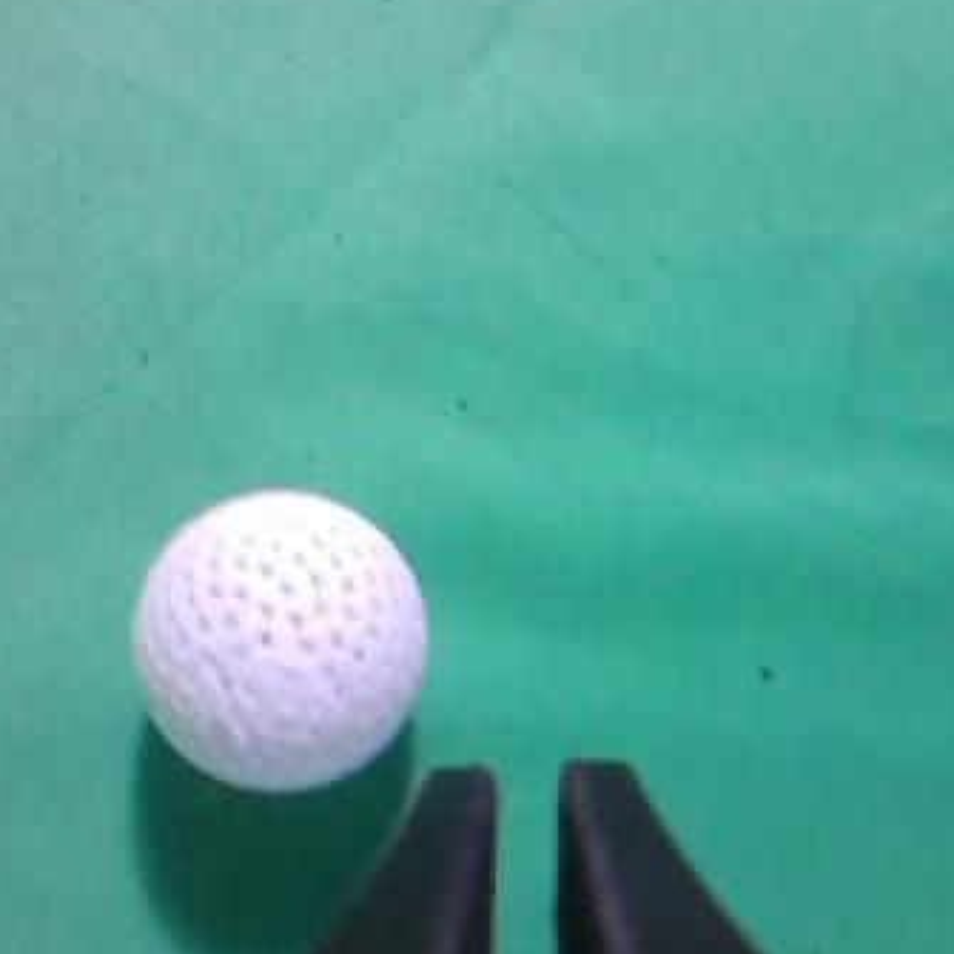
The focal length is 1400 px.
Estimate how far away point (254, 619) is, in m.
0.172
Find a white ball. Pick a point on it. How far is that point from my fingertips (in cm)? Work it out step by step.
Where the fingertips would meet: pixel (539, 874), depth ≈ 12.0 cm
White ball: pixel (280, 636), depth ≈ 17.2 cm
Forward = object depth − fingertip depth = 17.2 − 12.0 = 5.2 cm
Right of the fingertips ≈ -3.1 cm
Down from the fingertips ≈ -1.6 cm
Straight-line distance = √(forward² + right² + down²) = √(5.2² + (-3.1)² + (-1.6)²) = 6.3 cm
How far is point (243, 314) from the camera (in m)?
0.222
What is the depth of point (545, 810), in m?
0.212
